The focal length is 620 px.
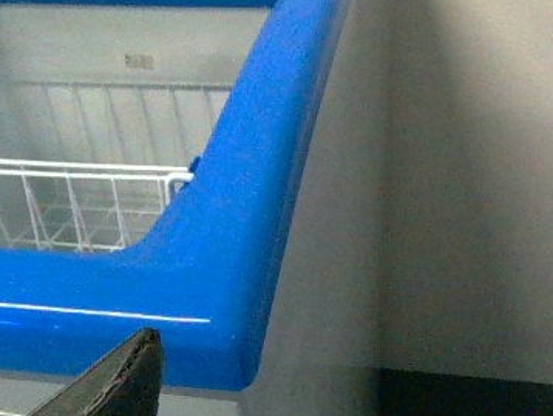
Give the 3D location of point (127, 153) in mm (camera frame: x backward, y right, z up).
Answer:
(-826, -189, 69)

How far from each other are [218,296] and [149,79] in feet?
2.063

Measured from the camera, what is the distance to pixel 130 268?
192 mm

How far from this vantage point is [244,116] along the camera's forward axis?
0.809ft

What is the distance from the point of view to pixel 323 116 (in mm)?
286

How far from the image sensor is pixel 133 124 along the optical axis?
0.802m

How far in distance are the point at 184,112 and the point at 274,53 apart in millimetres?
498

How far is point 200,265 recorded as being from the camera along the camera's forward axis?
0.617ft

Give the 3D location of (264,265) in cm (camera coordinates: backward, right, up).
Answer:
(-19.1, -0.3, -1.8)

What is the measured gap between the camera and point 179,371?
179 millimetres

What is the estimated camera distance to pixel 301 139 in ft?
0.788

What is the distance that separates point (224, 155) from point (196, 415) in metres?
0.091

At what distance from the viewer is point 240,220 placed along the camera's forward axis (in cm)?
20.0

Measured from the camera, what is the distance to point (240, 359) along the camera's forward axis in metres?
0.173

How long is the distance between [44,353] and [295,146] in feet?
0.357

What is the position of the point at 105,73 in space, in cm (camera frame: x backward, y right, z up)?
(-77.8, -20.3, 16.2)
